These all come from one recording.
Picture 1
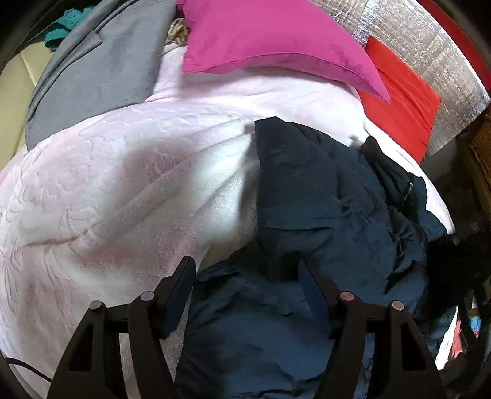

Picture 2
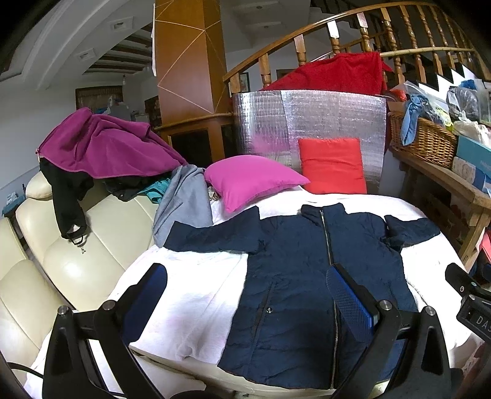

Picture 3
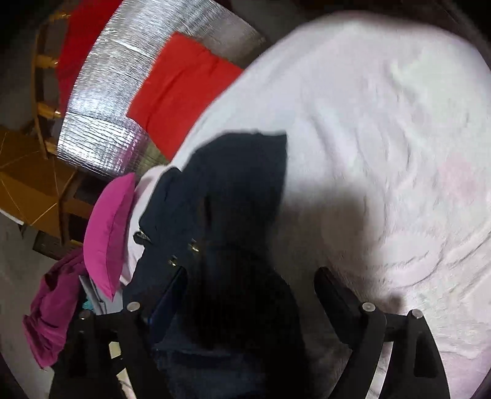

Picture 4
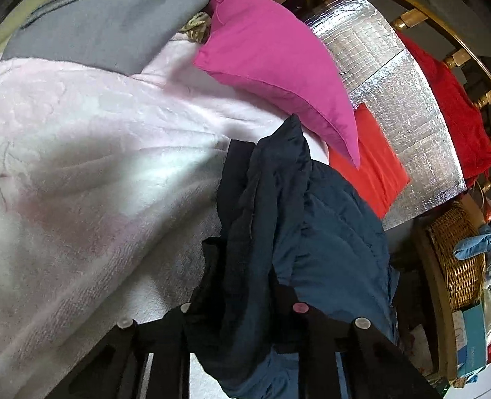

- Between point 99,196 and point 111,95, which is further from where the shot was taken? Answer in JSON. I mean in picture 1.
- {"answer": "point 111,95"}
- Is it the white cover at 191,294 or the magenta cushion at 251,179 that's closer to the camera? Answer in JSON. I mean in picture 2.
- {"answer": "white cover"}
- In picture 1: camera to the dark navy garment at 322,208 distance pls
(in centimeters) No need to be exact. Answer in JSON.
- {"answer_cm": 14}
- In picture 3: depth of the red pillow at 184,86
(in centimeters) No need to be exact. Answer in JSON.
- {"answer_cm": 45}
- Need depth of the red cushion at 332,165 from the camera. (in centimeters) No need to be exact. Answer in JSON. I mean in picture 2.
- {"answer_cm": 94}
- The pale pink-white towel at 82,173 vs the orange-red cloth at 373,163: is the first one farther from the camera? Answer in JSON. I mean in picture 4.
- {"answer": false}
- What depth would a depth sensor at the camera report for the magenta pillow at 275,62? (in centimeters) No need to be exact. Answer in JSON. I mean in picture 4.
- {"answer_cm": 21}
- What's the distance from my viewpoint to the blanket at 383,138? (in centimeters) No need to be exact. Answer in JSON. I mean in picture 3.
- {"answer_cm": 10}
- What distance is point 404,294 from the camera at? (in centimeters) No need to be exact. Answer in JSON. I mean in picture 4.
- {"answer_cm": 76}
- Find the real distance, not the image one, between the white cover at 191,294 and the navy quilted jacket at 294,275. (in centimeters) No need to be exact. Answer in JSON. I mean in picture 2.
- {"answer_cm": 27}
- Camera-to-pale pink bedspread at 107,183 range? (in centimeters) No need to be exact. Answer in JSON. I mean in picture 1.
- {"answer_cm": 15}
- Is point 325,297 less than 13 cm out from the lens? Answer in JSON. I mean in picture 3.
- {"answer": true}
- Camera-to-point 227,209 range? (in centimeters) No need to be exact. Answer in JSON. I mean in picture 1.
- {"answer_cm": 17}
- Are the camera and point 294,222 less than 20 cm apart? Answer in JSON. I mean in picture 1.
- {"answer": true}
